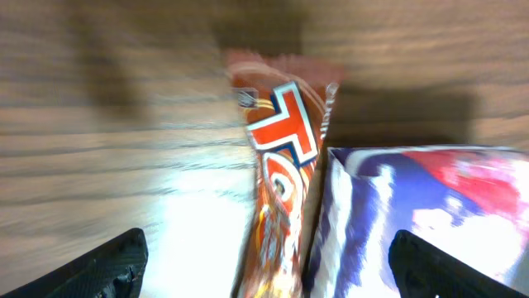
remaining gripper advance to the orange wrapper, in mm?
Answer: 49
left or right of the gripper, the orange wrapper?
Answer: right
